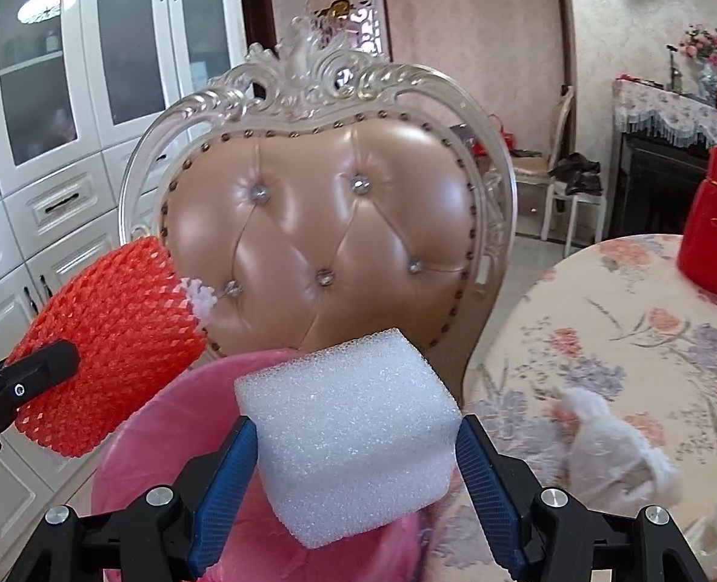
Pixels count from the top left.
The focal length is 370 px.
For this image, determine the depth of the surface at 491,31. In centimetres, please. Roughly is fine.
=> 295 cm
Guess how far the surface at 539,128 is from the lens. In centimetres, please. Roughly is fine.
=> 321 cm
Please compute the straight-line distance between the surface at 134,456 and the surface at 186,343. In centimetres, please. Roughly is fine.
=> 16 cm
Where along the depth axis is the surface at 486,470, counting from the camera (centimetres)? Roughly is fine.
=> 8 cm
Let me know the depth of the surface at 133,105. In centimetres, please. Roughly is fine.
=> 102 cm
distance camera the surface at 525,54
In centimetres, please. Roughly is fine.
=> 291 cm
